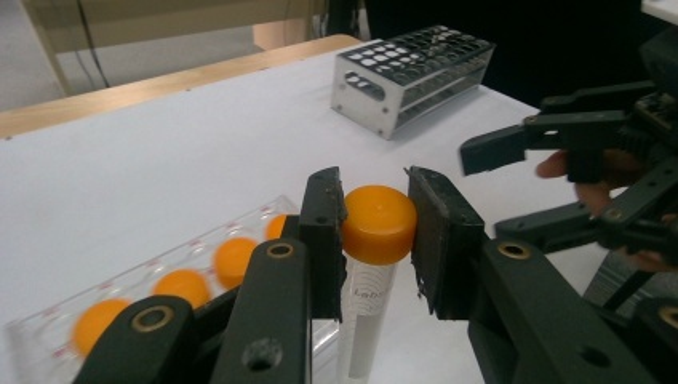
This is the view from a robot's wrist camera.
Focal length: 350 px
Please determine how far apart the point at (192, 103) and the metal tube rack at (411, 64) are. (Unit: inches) 11.2
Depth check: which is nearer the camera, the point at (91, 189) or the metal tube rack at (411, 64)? point at (91, 189)
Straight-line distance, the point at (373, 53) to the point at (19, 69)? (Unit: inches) 89.3
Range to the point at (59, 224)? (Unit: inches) 11.5
